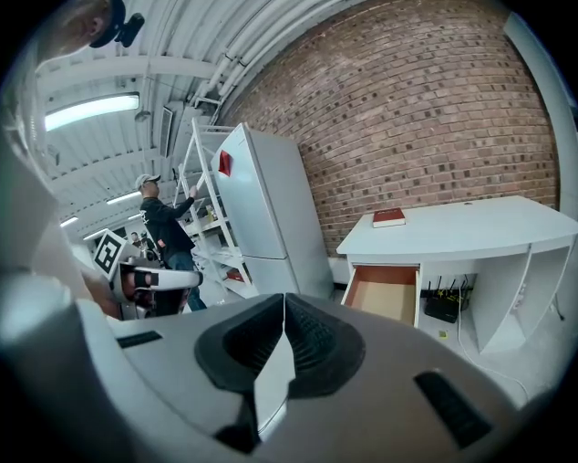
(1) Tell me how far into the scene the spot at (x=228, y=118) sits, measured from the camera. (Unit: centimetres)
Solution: Its depth is about 155.8 centimetres.
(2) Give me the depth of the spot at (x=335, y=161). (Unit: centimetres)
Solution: About 99.2 centimetres from the camera.
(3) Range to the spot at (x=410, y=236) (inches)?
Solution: I'd say 18.7 inches.
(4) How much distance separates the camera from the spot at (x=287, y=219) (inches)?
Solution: Looks like 35.5 inches.
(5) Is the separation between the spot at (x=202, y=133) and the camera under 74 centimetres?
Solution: no
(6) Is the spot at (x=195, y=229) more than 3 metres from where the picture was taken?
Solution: no
